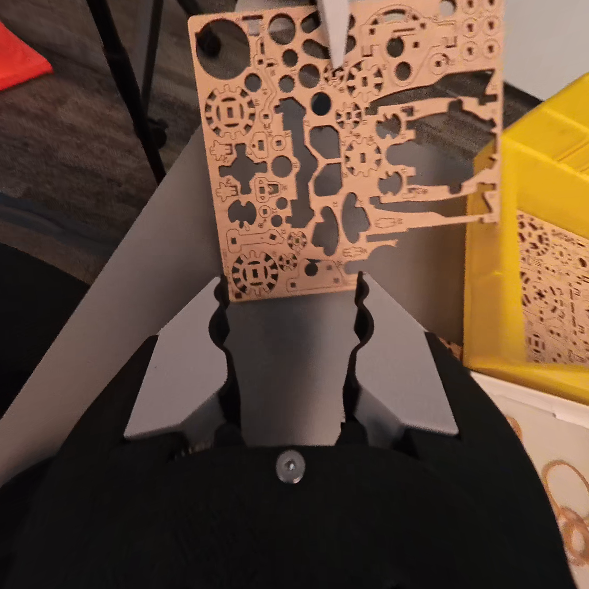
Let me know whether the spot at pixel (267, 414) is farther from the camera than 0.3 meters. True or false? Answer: False
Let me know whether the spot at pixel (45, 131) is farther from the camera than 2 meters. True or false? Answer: False
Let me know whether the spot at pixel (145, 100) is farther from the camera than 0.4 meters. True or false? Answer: True
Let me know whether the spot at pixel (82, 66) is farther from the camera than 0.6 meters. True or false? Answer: True
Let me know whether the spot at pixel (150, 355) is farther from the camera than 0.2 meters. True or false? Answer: False
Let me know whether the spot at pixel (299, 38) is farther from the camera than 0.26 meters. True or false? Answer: False
